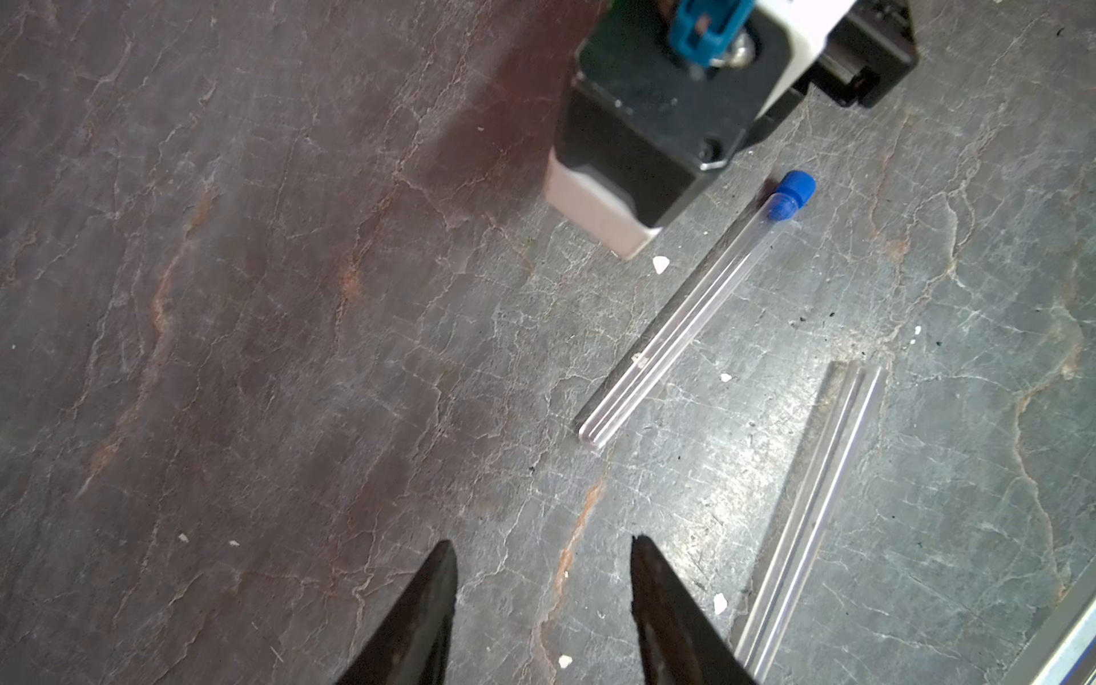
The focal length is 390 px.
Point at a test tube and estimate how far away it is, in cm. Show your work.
Location: (751, 244)
Endpoints: (583, 443), (809, 174)
Apparent size = sqrt((809 - 583)^2 + (443 - 174)^2) = 351 px
Actual size ≈ 16.5 cm
Distance from the camera = focal length * actual size / apparent size = 390 * 16.5 / 351 = 18.3 cm
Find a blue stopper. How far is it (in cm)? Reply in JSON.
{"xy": [797, 186], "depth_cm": 18.7}
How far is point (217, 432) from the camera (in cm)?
21.2
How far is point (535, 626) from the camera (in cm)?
19.2
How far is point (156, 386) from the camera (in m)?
0.217
